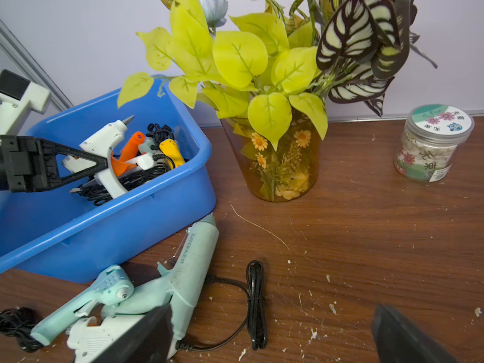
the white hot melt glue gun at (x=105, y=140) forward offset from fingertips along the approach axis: 28.2 centimetres
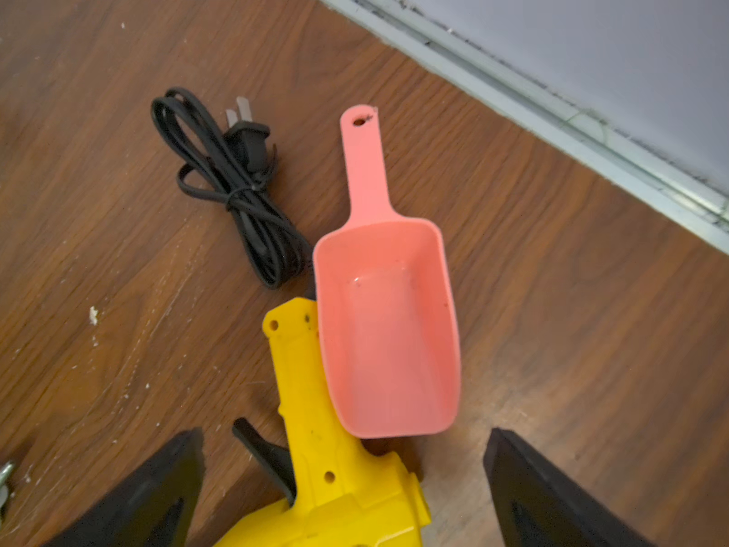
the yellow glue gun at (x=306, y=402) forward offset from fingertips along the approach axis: 3.4 centimetres
